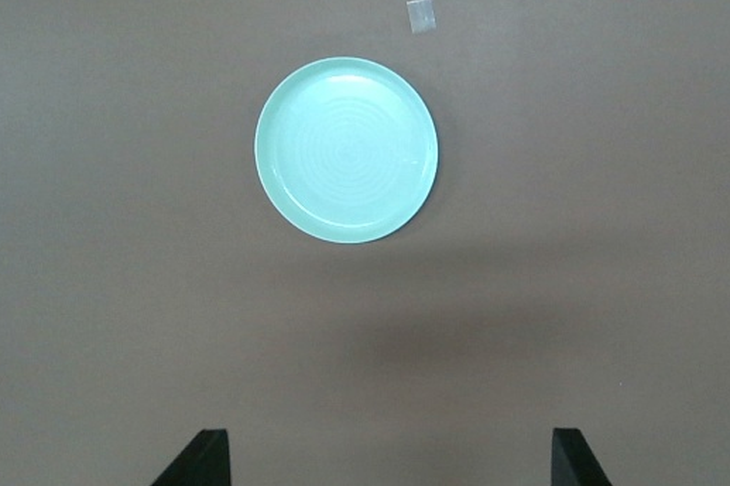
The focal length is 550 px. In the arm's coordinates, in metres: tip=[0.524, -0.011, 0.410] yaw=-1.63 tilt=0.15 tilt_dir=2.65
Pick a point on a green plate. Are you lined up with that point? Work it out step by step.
Green plate: at (345, 130)
Spot straight below the gripper: (441, 207)
Gap right in the image ≈ -0.097 m
Gap up in the image ≈ 0.079 m
Image right, in the arm's axes = (cos(yaw), sin(yaw)) = (cos(-1.63), sin(-1.63)) = (-0.059, -0.998)
Image up, in the arm's axes = (-sin(yaw), cos(yaw)) = (0.998, -0.059)
Move = gap right × image right + gap up × image up = -0.097 × (-0.059, -0.998) + 0.079 × (0.998, -0.059) = (0.085, 0.092) m
Target = tip + move = (0.524, -0.011) + (0.085, 0.092) = (0.609, 0.081) m
Distance to move = √(0.085² + 0.092²) = 0.125 m
Lined up (within 0.02 m)? 0.125 ≥ 0.02, so no
